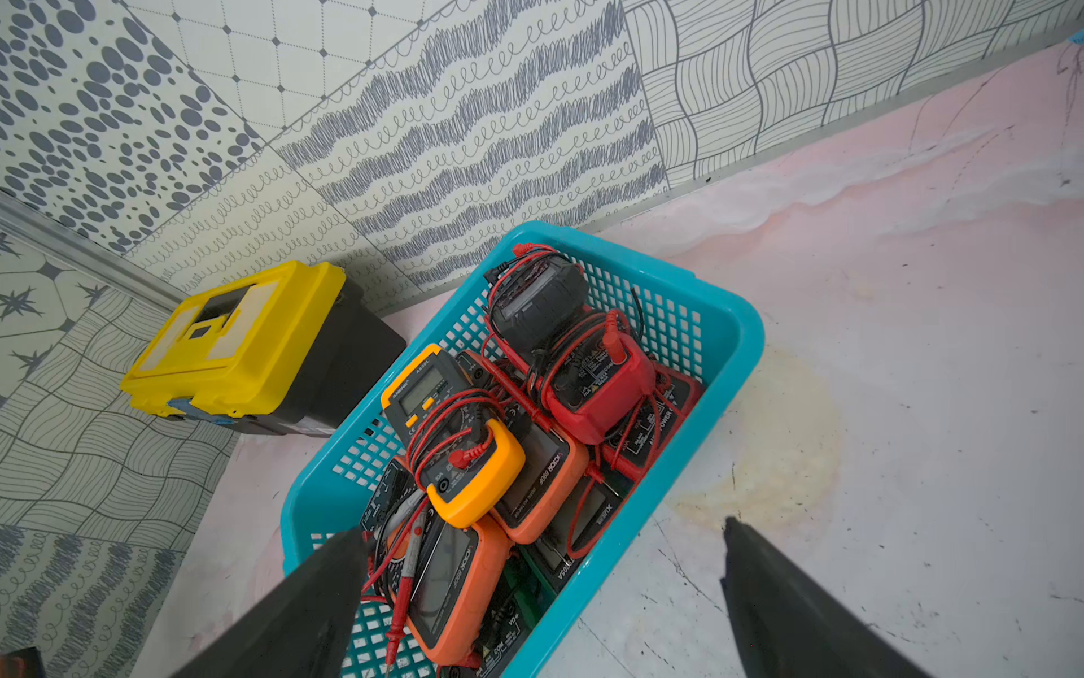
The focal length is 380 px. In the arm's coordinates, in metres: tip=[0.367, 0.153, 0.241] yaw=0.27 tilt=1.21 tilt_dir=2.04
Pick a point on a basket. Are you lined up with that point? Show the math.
Basket: pixel (706, 330)
Where the gripper would land, going straight down: (697, 627)
Gap right in the image ~ 0.059 m
Gap up in the image ~ 0.148 m
Image right, in the arm's axes = (cos(yaw), sin(yaw)) = (cos(0.27), sin(0.27)) = (0.964, 0.267)
Image up, in the arm's axes = (-sin(yaw), cos(yaw)) = (-0.267, 0.964)
Move = gap right * image right + gap up * image up = 0.059 * (0.964, 0.267) + 0.148 * (-0.267, 0.964) = (0.017, 0.158) m
Goal = tip + move = (0.367, 0.153) + (0.017, 0.158) = (0.384, 0.311) m
Length of the move = sqrt(0.017**2 + 0.158**2) = 0.159 m
Lined up (within 0.02 m)? 0.159 >= 0.02, so no
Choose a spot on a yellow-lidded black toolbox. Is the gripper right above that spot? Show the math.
Yellow-lidded black toolbox: pixel (269, 351)
Where the gripper would land, going straight down: (697, 627)
Gap right in the image ~ -0.343 m
Gap up in the image ~ 0.214 m
Image right, in the arm's axes = (cos(yaw), sin(yaw)) = (cos(0.27), sin(0.27)) = (0.964, 0.267)
Image up, in the arm's axes = (-sin(yaw), cos(yaw)) = (-0.267, 0.964)
Move = gap right * image right + gap up * image up = -0.343 * (0.964, 0.267) + 0.214 * (-0.267, 0.964) = (-0.388, 0.115) m
Goal = tip + move = (0.367, 0.153) + (-0.388, 0.115) = (-0.021, 0.268) m
Length of the move = sqrt((-0.388)**2 + 0.115**2) = 0.405 m
Lined up (within 0.02 m)? 0.405 >= 0.02, so no
